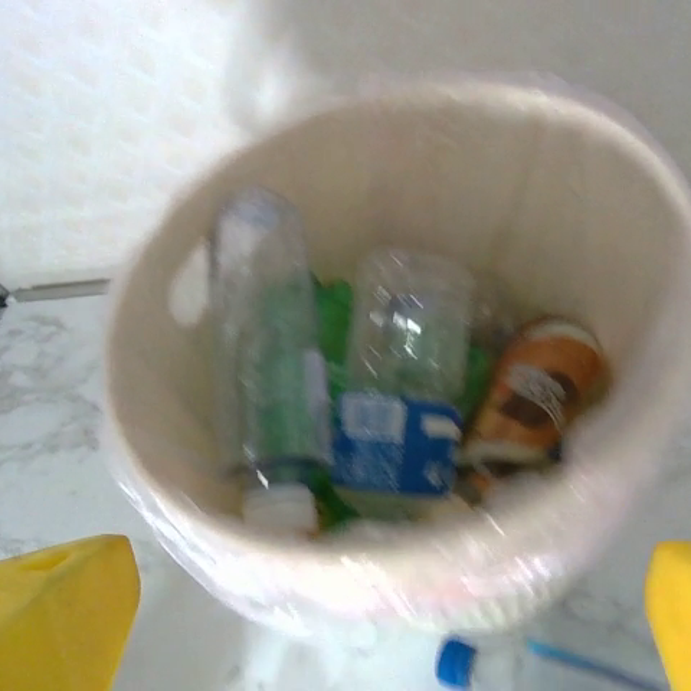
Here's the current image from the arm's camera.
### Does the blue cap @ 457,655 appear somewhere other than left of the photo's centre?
Yes

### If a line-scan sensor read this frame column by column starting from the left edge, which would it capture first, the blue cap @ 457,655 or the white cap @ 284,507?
The white cap

